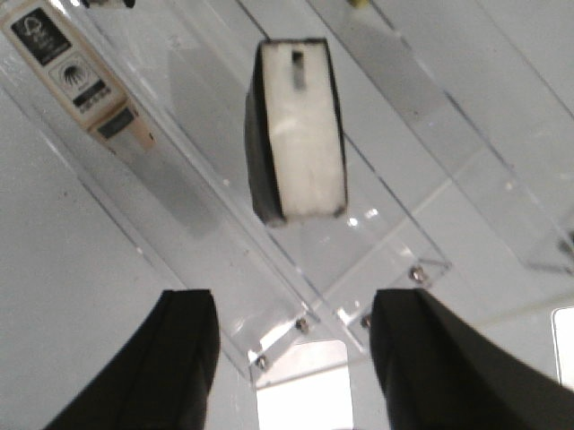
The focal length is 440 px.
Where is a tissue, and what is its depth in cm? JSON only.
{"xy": [300, 130], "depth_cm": 14.1}
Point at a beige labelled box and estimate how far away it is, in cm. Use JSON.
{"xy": [76, 75], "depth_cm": 19.3}
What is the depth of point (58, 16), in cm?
19.4
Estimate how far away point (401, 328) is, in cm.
9.8
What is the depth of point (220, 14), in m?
0.294
